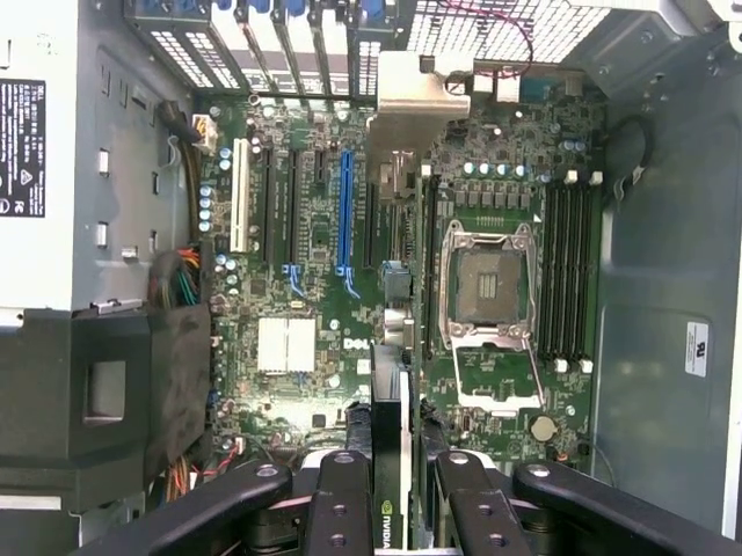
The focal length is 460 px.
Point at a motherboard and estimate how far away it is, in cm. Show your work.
Pixel: (313, 251)
Opposite edges: (214, 259), (595, 276)
Apparent size = √((595 − 214)² + (276 − 259)²) = 381 px
Actual size ≈ 30.3 cm
Distance = focal length × actual size ÷ apparent size = 460 × 30.3 ÷ 381 = 36.6 cm
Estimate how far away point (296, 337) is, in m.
0.356
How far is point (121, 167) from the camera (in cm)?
25.8
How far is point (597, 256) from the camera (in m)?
0.367
